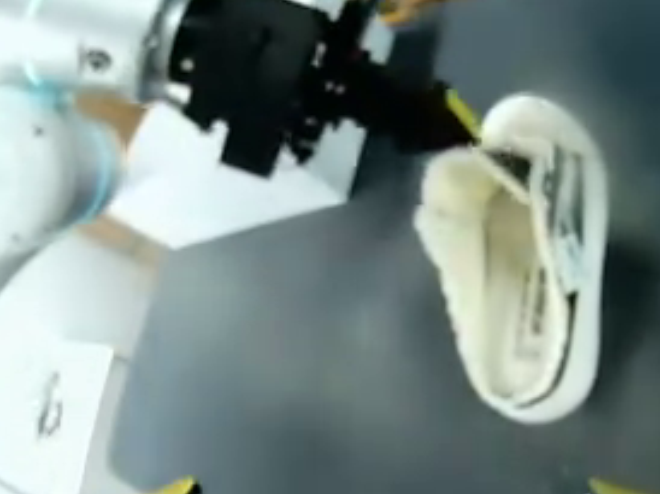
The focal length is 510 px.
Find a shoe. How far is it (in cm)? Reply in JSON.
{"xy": [521, 287], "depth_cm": 34.2}
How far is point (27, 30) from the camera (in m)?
0.189
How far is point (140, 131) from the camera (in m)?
0.691
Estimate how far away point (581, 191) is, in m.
0.334
